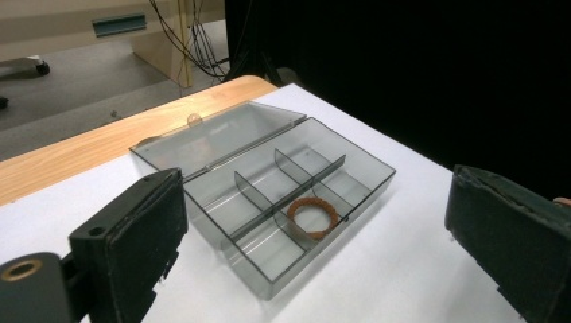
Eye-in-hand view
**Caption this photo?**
A gripper faces an open, see-through divided case with a brown ring-shaped item inside.

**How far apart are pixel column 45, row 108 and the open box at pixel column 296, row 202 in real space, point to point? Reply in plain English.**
Straight-line distance, pixel column 45, row 108 to the open box at pixel column 296, row 202: 152.0cm.

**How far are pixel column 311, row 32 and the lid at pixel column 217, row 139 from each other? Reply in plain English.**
The 3D distance between pixel column 311, row 32 and the lid at pixel column 217, row 139 comes to 89.3cm.

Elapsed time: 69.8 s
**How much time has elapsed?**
The elapsed time is 69.8 s.

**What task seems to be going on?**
Placing or picking up an item in a case

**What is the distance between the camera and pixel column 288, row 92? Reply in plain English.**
The depth of pixel column 288, row 92 is 48.3cm.

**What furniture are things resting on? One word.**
Table

